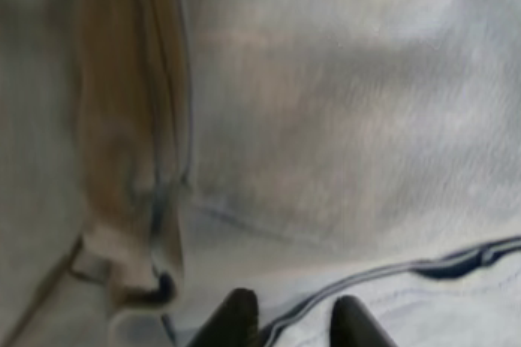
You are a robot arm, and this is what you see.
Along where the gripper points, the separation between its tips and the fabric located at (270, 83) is 4.5 centimeters.
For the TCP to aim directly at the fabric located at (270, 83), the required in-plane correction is 0.6 centimeters to the left and 3.2 centimeters up.
